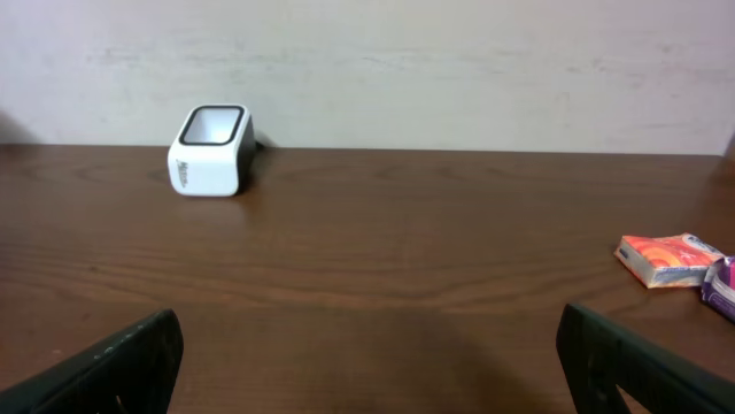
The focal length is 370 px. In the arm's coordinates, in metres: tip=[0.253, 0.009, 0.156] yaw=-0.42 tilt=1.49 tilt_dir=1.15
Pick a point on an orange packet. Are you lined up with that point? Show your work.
Orange packet: at (668, 259)
Going straight down, the gripper lands: below the picture
Error right in the picture ≈ 0.272 m
Error up in the picture ≈ 0.203 m
Picture right, in the arm's axes = (cos(yaw), sin(yaw)) = (cos(-0.42), sin(-0.42)) = (0.913, -0.408)
Picture up, in the arm's axes = (-sin(yaw), cos(yaw)) = (0.408, 0.913)
Move = error right × picture right + error up × picture up = 0.272 × (0.913, -0.408) + 0.203 × (0.408, 0.913) = (0.331, 0.074) m
Target = tip + move = (0.253, 0.009) + (0.331, 0.074) = (0.584, 0.083) m
Distance to move = √(0.331² + 0.074²) = 0.339 m
Lined up (within 0.02 m)? 0.339 ≥ 0.02, so no
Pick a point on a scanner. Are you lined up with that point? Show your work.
Scanner: at (211, 150)
Going straight down, the gripper lands: below the picture
Error right in the picture ≈ -0.186 m
Error up in the picture ≈ 0.353 m
Picture right, in the arm's axes = (cos(yaw), sin(yaw)) = (cos(-0.42), sin(-0.42)) = (0.913, -0.408)
Picture up, in the arm's axes = (-sin(yaw), cos(yaw)) = (0.408, 0.913)
Move = error right × picture right + error up × picture up = -0.186 × (0.913, -0.408) + 0.353 × (0.408, 0.913) = (-0.026, 0.398) m
Target = tip + move = (0.253, 0.009) + (-0.026, 0.398) = (0.227, 0.407) m
Distance to move = √((-0.026)² + 0.398²) = 0.399 m
Lined up (within 0.02 m)? 0.399 ≥ 0.02, so no
